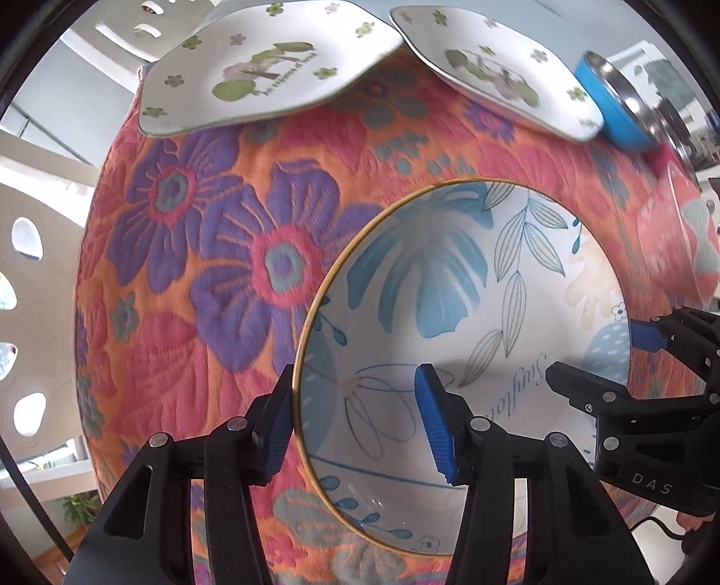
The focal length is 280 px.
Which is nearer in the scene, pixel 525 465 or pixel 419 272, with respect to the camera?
pixel 525 465

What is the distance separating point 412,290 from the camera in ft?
0.399

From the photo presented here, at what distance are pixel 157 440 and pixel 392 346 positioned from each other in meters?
0.101

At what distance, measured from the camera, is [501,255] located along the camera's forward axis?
0.119 meters

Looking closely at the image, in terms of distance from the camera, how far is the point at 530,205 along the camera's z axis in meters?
0.111

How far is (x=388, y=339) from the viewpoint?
0.122 m

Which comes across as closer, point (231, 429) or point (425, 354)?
point (231, 429)

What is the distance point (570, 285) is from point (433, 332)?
8.1cm

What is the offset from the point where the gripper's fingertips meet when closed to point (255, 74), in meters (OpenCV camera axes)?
(-0.069, -0.190, 0.003)

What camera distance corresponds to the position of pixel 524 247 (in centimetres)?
11.7

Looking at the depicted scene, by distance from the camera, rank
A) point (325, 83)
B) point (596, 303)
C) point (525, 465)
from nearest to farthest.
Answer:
point (525, 465), point (596, 303), point (325, 83)

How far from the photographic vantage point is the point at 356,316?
115 mm

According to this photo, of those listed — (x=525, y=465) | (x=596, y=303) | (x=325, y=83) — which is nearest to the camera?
(x=525, y=465)

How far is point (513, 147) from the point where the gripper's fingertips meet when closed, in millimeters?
166

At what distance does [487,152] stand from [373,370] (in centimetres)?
14.0

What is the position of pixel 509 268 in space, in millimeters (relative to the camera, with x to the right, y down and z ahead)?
(74, -16, 120)

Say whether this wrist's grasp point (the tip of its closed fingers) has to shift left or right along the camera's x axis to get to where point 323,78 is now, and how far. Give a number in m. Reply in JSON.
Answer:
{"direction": "left", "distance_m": 0.021}

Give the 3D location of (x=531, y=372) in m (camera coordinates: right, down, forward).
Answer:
(0.091, 0.037, 0.120)

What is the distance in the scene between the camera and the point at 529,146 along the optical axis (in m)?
0.139

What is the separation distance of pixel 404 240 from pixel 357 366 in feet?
0.188

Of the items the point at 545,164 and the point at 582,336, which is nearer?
the point at 582,336

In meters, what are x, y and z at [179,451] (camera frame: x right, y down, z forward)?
(-0.055, 0.047, 0.063)

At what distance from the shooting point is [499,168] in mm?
135

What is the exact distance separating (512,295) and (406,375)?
0.216ft

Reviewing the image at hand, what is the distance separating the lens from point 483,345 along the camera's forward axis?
12.4cm

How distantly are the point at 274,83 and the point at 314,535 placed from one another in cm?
28.2
